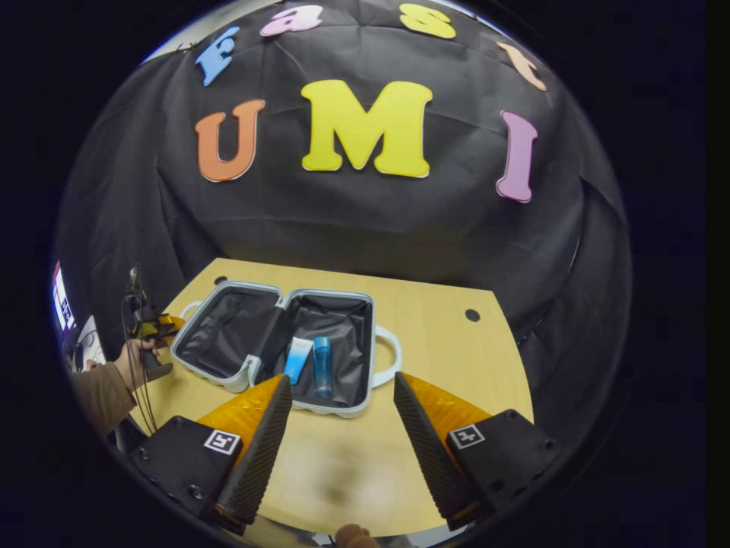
Operator: Which would the camera see as farther away: the spot at [536, 350] or the spot at [512, 222]? Use a full sentence.
Robot: Comparing how far the spot at [536, 350] and the spot at [512, 222] are from the camera, the farther is the spot at [536, 350].
Operator: Which would the camera see as farther away: the spot at [195, 403] or the spot at [524, 378]? Use a full sentence.
Robot: Comparing how far the spot at [195, 403] and the spot at [524, 378] are from the camera, the farther is the spot at [524, 378].
Operator: Which would the camera see as farther away: the spot at [406, 237] or the spot at [529, 340]? Use a full sentence.
Robot: Comparing how far the spot at [406, 237] and the spot at [529, 340] are from the camera, the farther is the spot at [529, 340].
Operator: What's the distance from my viewpoint to the spot at [444, 209]? Give it in mm. Use a full sentence.
Robot: The range from the camera to the spot at [444, 209] is 701 mm.
Operator: Length of the straight line joining the spot at [444, 209] and the spot at [536, 350]? Give it in mm. Use a full sentence.
Robot: The vector from the spot at [444, 209] to the spot at [536, 350] has a length of 924 mm.
